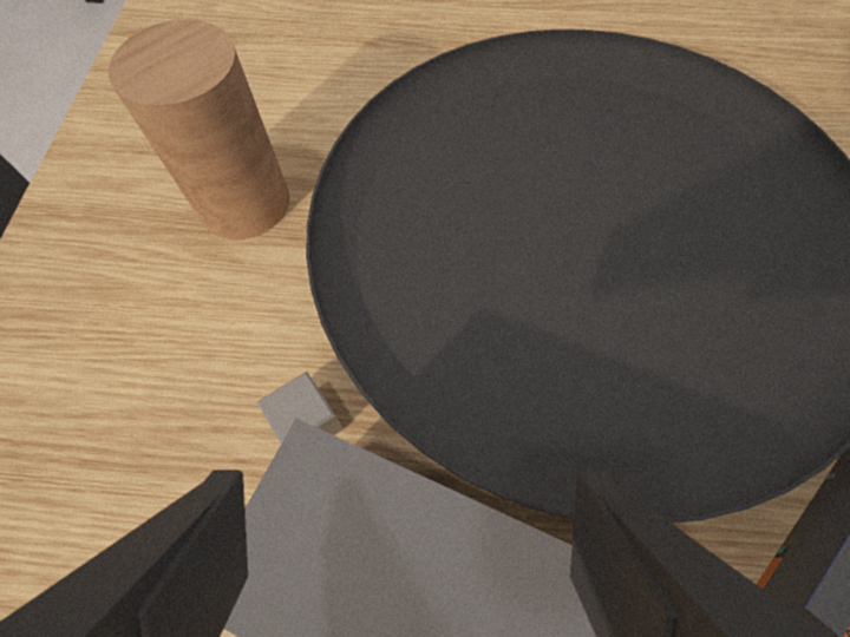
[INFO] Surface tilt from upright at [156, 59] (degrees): 90 deg
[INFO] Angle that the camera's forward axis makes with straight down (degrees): 26 deg
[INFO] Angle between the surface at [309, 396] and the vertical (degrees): 90 deg
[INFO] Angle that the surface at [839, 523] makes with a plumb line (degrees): 0 deg
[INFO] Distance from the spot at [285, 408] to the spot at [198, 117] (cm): 10.6 centimeters
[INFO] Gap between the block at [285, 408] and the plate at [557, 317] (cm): 1.2 centimeters
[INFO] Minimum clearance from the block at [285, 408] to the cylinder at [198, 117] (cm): 8.2 centimeters
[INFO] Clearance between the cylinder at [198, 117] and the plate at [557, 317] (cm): 1.8 centimeters
